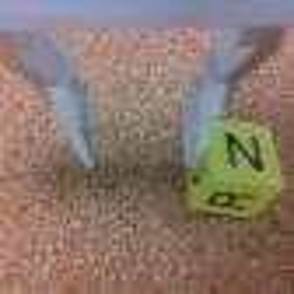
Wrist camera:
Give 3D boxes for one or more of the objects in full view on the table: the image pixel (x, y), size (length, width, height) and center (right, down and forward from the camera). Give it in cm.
1. yellow letter cube: [239, 173], [3.9, 3.3, 4.1], [4.0, 1.3, 18.1] cm

